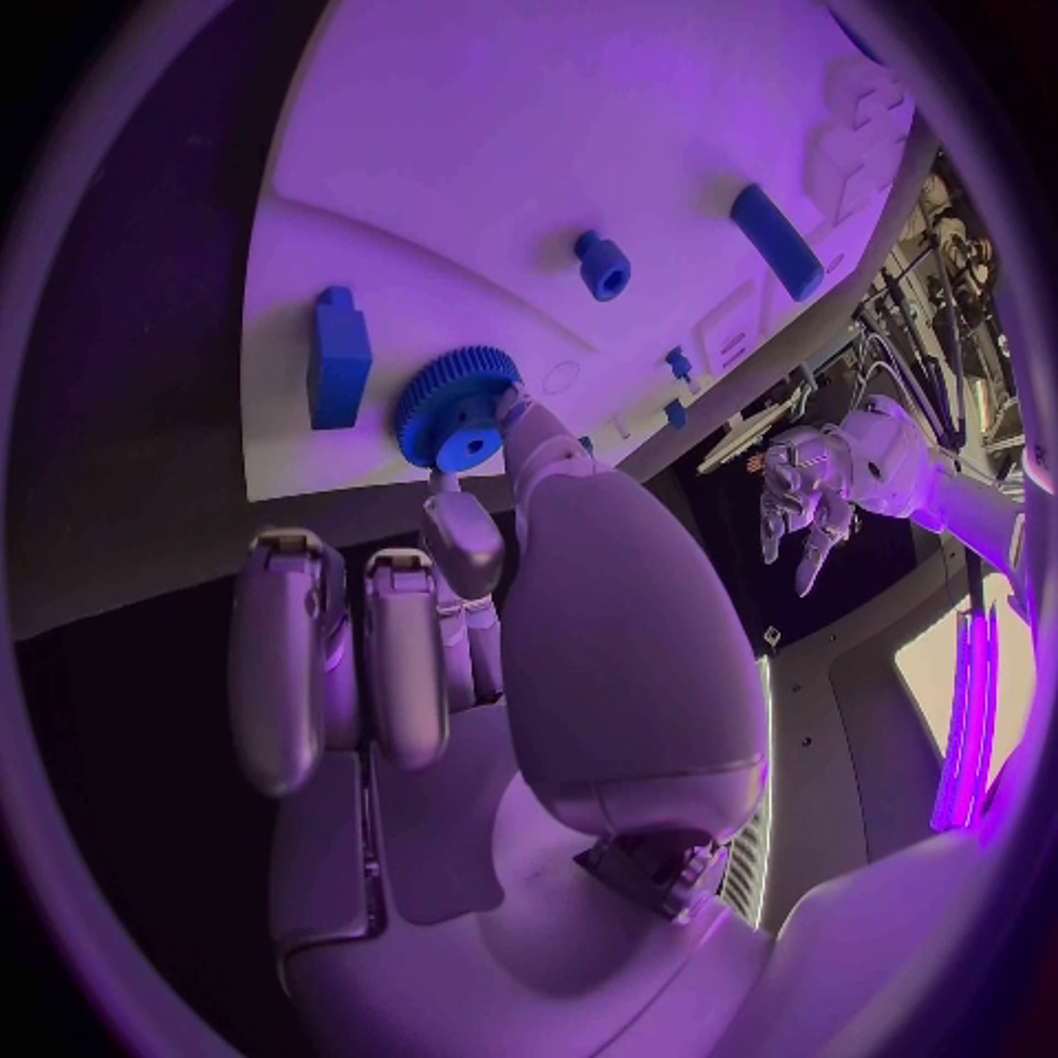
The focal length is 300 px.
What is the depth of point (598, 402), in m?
0.199
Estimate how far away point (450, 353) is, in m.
0.102
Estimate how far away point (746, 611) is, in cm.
239.9
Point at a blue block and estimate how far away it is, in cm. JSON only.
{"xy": [336, 360], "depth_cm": 5.4}
